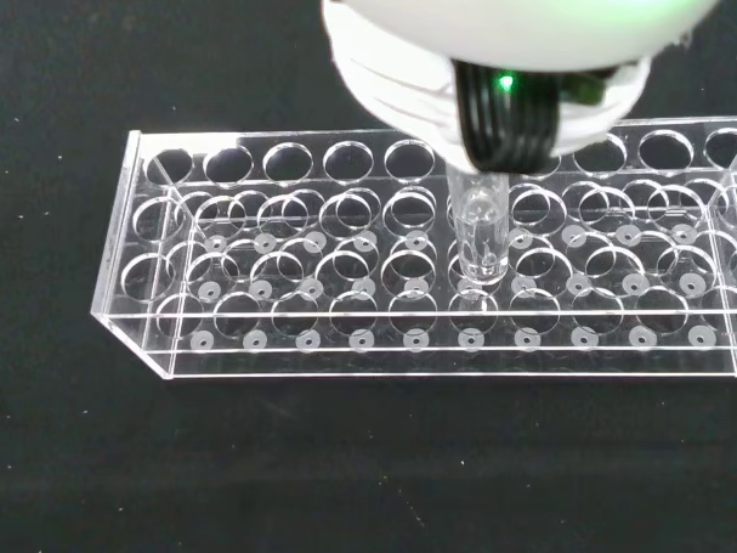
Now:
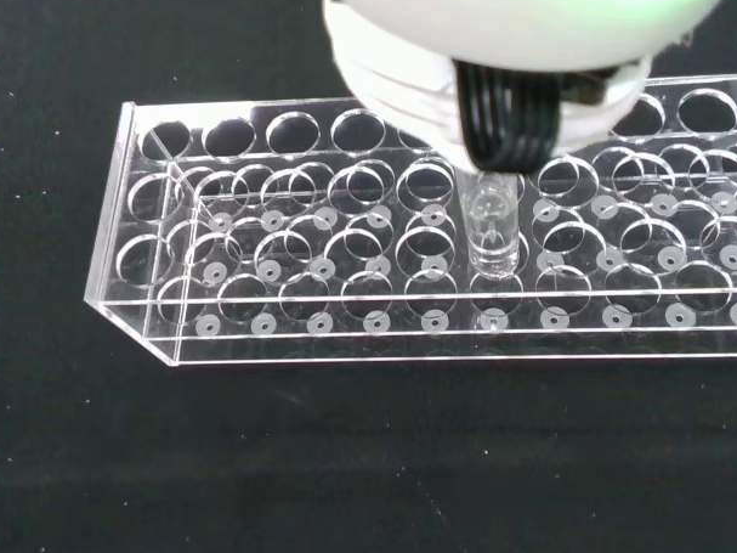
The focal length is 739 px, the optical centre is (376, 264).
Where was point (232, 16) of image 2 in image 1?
[229, 51]
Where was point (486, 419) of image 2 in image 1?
[463, 432]
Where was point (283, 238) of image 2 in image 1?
[276, 259]
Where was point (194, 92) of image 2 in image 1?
[192, 122]
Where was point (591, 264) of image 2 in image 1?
[561, 288]
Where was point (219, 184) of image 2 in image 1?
[216, 208]
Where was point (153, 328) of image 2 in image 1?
[151, 342]
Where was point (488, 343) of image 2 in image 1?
[465, 360]
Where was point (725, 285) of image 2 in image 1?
[681, 307]
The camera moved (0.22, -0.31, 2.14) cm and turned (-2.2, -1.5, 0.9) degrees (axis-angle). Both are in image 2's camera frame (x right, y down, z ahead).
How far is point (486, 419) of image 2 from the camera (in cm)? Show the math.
Match in image 1: (463, 432)
Lens distortion: small
Corrected for the turn = (463, 432) rotated by (2.2, 1.5, -0.9) degrees = (484, 401)
Parallax in y = 401 − 419 = -18 px
Pixels from centre = 401 − 264 = 137 px
Depth = (focal length × move down − pixels from centre × move ahead) / parallax = (739 × (-0.31) − 137 × 2.14) / (-18) = (-229.09 − 293.18) / (-18) = -522.27 / (-18) = 29.0 cm
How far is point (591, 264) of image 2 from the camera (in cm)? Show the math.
Match in image 1: (561, 288)
Lens distortion: small
Corrected for the turn = (561, 288) rotated by (2.2, 1.5, -0.9) degrees = (582, 257)
Parallax in x = 582 − 591 = -9 px, too small to triangulate
Estimated depth ≈ 30.3 cm
